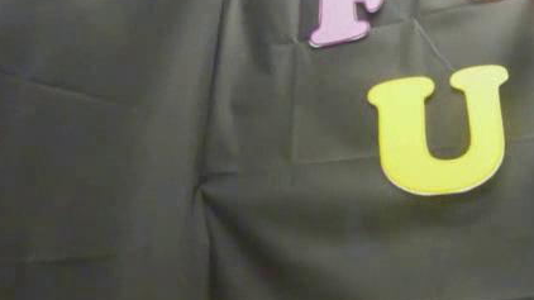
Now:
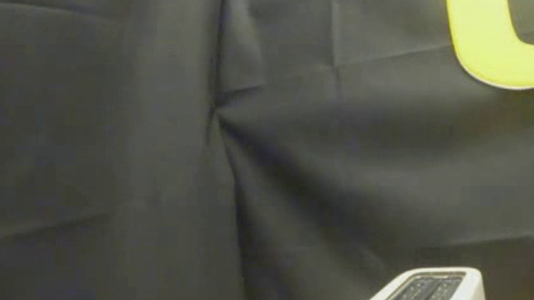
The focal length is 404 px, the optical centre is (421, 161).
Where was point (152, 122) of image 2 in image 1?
[149, 192]
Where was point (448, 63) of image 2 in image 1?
[376, 170]
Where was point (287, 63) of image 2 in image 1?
[257, 155]
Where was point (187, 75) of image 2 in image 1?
[179, 157]
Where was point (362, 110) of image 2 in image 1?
[309, 199]
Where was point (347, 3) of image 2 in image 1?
[306, 109]
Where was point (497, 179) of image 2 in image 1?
[406, 260]
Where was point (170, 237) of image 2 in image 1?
[155, 281]
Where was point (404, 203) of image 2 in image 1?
[334, 273]
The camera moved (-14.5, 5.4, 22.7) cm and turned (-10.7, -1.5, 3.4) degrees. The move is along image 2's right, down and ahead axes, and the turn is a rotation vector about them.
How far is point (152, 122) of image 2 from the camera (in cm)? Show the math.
Same point in image 1: (149, 192)
Lens distortion: too large to triangulate
Depth ≈ 66.1 cm
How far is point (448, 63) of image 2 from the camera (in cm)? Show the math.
Same point in image 1: (376, 170)
Lens distortion: too large to triangulate
Depth ≈ 77.1 cm
